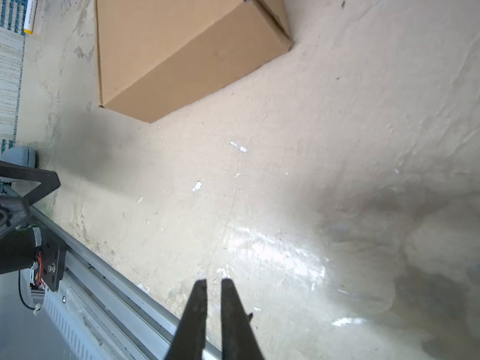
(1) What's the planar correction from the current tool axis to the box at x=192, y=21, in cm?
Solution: 1.3cm left, 9.5cm up.
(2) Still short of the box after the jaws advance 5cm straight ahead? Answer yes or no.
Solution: Yes.
